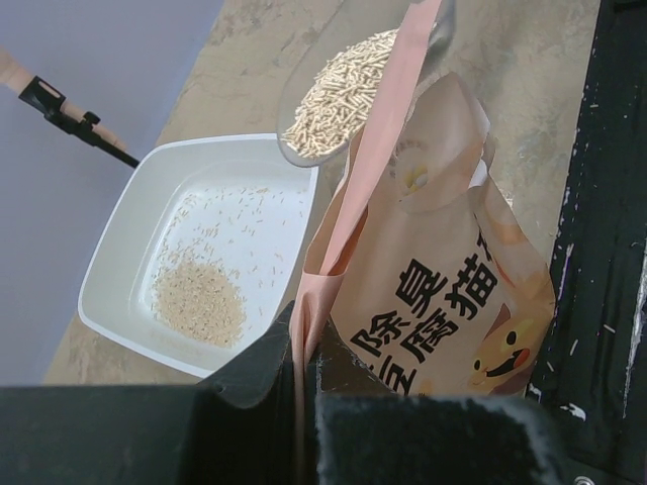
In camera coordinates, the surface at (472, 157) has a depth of 182 millimetres.
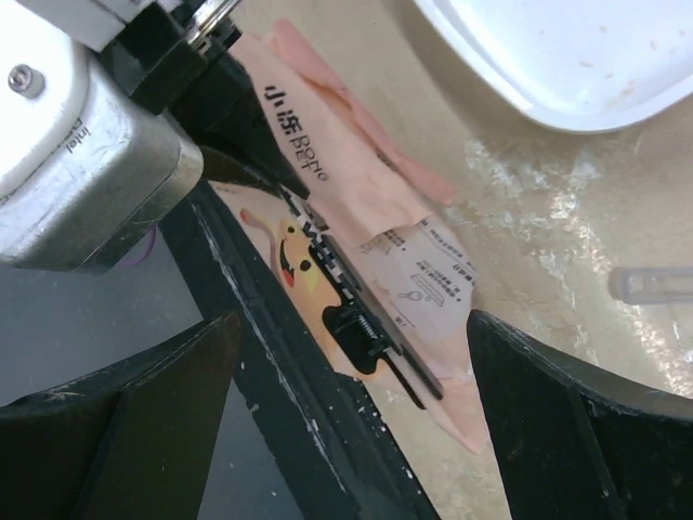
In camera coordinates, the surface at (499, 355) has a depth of 117 millimetres.
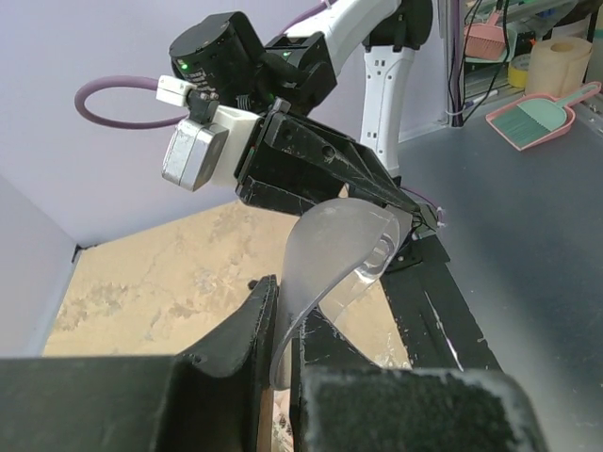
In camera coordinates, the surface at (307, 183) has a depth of 293 millimetres.
